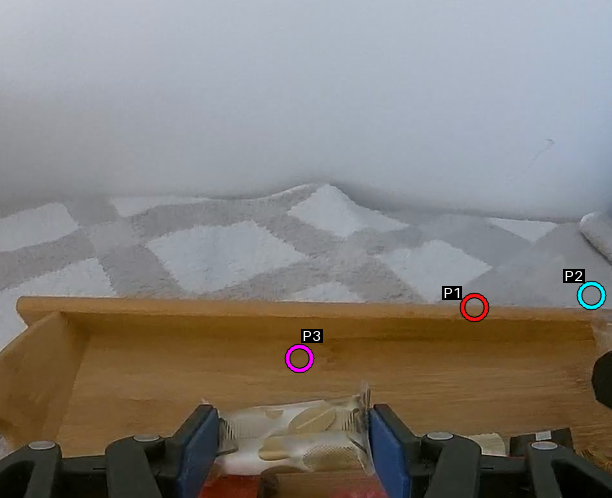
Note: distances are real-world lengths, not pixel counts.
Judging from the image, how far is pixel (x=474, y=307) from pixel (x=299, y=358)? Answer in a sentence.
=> A straight line from pixel (x=474, y=307) to pixel (x=299, y=358) would be 0.103 meters long.
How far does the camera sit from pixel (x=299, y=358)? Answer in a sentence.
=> Pixel (x=299, y=358) has a depth from the camera of 0.241 meters.
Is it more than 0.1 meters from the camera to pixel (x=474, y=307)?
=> yes
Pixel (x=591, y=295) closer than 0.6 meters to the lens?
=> yes
